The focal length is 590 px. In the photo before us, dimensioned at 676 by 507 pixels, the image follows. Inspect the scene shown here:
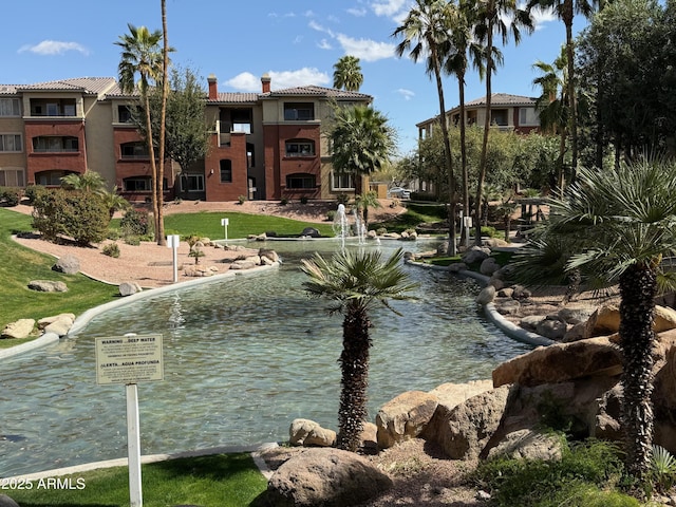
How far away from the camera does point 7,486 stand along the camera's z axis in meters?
6.88

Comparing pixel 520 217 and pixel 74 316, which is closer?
pixel 74 316

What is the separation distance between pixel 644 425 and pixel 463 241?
29645 millimetres

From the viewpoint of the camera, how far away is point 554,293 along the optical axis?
19203 mm

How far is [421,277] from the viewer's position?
25.9 meters

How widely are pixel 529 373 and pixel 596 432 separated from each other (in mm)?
1409

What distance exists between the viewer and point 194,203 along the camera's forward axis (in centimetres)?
5694

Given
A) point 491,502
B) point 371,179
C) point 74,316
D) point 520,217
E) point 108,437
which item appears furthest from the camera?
point 371,179

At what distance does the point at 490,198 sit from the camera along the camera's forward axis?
48688mm

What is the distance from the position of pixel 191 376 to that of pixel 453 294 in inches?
476

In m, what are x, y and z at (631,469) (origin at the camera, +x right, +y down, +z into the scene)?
(2.84, 2.09, 5.68)

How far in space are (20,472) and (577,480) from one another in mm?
6841

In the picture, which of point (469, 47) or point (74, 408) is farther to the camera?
point (469, 47)

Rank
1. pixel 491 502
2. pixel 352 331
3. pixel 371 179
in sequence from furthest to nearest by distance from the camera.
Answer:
pixel 371 179
pixel 352 331
pixel 491 502

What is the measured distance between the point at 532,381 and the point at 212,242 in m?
33.3

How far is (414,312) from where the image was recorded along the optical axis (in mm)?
18094

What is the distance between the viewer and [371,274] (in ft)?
24.3

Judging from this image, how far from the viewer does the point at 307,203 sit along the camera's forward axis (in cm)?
5797

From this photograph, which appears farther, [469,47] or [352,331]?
[469,47]

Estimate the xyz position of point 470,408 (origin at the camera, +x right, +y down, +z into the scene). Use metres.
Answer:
(1.64, 1.91, 7.25)

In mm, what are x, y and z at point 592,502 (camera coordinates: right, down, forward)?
(2131, 2087, 4918)

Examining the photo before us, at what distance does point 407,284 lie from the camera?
7938 millimetres

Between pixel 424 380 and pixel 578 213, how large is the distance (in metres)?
6.26
